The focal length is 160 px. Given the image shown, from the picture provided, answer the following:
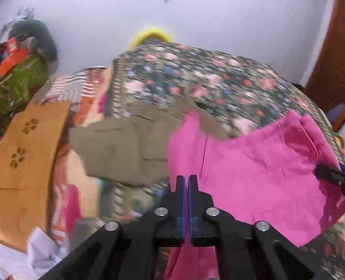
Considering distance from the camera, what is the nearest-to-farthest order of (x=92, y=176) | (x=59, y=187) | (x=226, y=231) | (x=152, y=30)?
(x=226, y=231)
(x=92, y=176)
(x=59, y=187)
(x=152, y=30)

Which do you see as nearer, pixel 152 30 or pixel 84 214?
pixel 84 214

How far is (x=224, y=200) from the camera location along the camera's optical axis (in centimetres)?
13.3

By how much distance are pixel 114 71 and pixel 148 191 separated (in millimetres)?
442

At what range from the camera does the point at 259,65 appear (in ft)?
1.703

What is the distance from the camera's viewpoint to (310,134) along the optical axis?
0.137m

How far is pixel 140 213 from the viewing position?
0.838 feet

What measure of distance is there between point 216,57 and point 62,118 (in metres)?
0.623

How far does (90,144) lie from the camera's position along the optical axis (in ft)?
1.027

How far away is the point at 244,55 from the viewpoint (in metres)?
1.356

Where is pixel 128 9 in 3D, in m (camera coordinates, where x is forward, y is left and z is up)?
(0.893, 0.370, 0.998)

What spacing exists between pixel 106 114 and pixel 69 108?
0.201m

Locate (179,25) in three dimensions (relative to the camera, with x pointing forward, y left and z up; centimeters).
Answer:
(107.5, -3.8, 94.2)

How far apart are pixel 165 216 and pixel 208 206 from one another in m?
0.026

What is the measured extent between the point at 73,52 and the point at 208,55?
1.178 metres

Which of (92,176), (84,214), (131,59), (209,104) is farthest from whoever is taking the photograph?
(131,59)

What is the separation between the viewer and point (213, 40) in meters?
1.209

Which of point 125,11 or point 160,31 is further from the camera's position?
point 160,31

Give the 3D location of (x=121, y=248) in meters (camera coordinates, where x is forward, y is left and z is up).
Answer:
(0.058, 0.024, -0.049)

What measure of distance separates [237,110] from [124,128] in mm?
261

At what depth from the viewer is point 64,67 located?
1.103 metres

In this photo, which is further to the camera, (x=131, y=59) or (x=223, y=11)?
(x=223, y=11)

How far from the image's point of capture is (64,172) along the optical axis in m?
0.331
